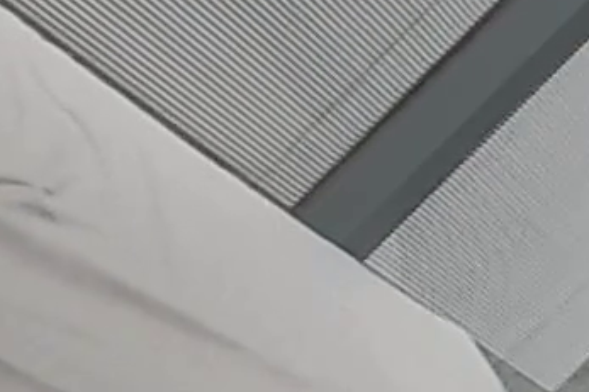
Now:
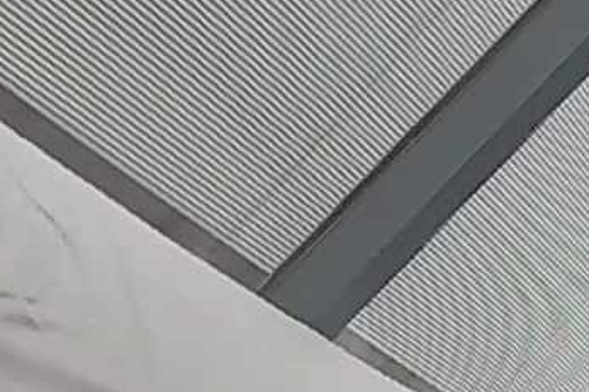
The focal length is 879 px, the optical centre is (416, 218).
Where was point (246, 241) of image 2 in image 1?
[268, 170]
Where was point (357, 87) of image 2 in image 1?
[387, 12]
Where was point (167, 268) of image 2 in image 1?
[189, 185]
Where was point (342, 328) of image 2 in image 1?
[366, 255]
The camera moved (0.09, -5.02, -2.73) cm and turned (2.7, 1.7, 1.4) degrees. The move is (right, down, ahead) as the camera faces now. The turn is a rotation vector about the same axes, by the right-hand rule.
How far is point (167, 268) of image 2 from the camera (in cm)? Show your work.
In image 1: (189, 185)
Lens distortion: too large to triangulate
Estimated depth ≈ 114.8 cm
